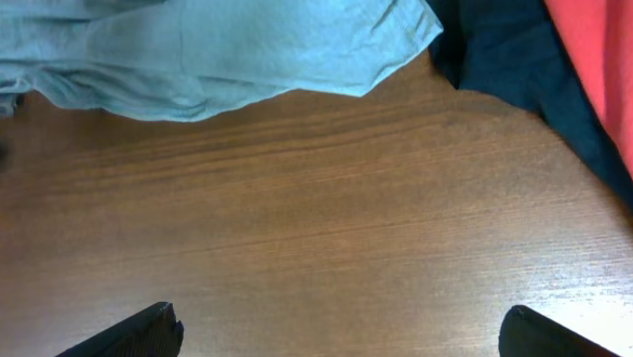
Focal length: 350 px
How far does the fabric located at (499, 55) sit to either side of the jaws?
right: 10.9 cm
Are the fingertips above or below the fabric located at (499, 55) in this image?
below
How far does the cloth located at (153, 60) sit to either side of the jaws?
left: 15.4 cm
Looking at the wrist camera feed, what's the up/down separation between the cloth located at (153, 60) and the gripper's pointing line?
up: 5.2 cm
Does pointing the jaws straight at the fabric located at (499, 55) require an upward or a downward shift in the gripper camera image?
up
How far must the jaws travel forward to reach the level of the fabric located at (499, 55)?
approx. 18.7 cm
